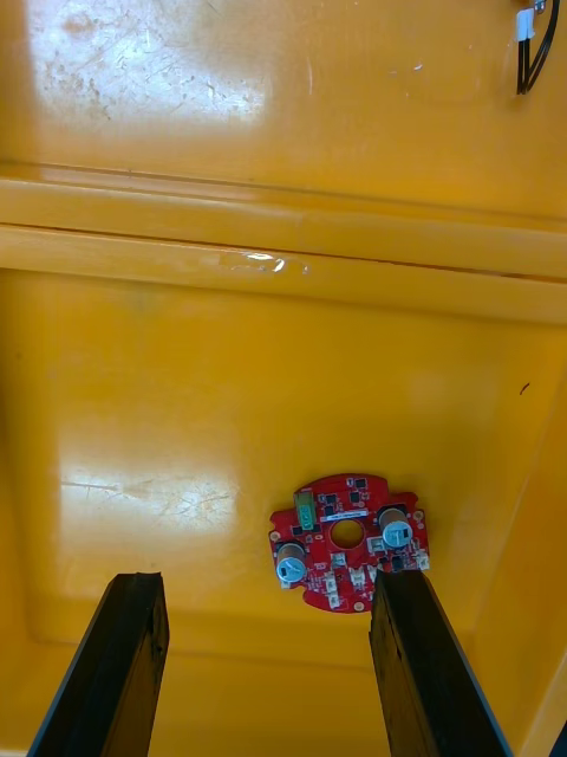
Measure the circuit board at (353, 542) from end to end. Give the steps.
Physical span ~ 9.0 cm
Edges: (273, 554), (426, 532)
Span in the image = sqrt((426 - 273)**2 + (554 - 532)**2) = 155 px
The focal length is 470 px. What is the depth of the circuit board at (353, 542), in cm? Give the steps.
Distance = focal length * physical span / span in the image = 470 * 9.0 / 155 = 27.3 cm
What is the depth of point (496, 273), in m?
0.161
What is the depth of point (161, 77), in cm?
19.9
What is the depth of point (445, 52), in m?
0.193
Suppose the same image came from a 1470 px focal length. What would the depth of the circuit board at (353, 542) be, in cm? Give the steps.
Distance = focal length * physical span / span in the image = 1470 * 9.0 / 155 = 85.4 cm
